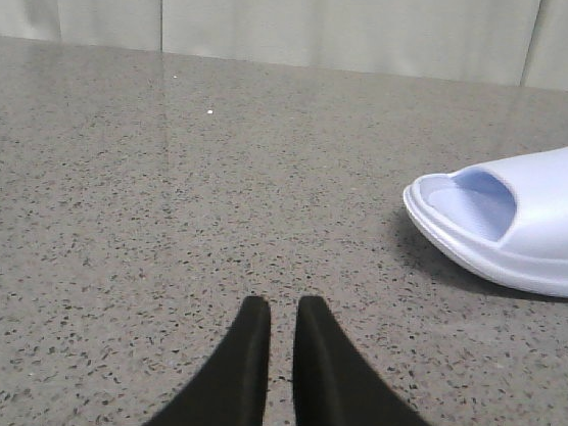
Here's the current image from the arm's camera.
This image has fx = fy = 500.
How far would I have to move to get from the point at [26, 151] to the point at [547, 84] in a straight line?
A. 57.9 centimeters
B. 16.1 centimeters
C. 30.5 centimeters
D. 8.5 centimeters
A

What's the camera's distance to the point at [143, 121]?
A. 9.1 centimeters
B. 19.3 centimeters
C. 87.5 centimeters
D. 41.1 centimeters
D

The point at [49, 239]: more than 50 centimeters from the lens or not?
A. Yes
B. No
B

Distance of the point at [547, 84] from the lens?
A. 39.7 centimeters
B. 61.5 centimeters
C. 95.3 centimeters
B

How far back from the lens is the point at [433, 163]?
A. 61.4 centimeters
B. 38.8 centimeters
B

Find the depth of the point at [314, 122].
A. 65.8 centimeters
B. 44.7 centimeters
B

